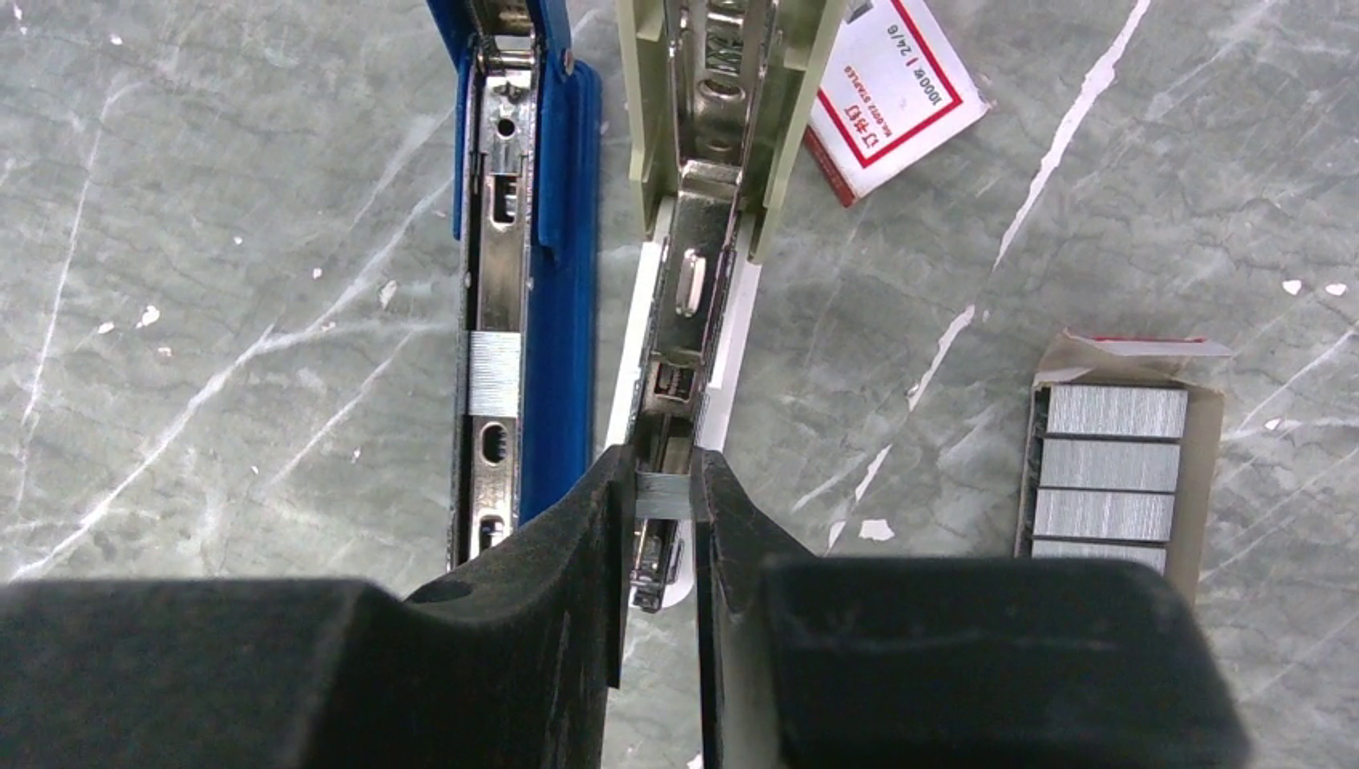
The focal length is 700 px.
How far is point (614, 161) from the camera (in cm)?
17.8
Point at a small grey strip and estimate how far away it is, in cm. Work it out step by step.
Location: (492, 345)
Edges: (495, 332), (495, 415)
Size in the image = 415 - 332 = 83 px
Real size ~ 1.9 cm
Depth = focal length * real size / size in the image = 700 * 1.9 / 83 = 16.0 cm
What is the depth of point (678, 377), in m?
0.156
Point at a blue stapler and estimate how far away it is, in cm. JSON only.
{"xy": [526, 167], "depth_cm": 15.3}
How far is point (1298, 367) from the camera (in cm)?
17.7
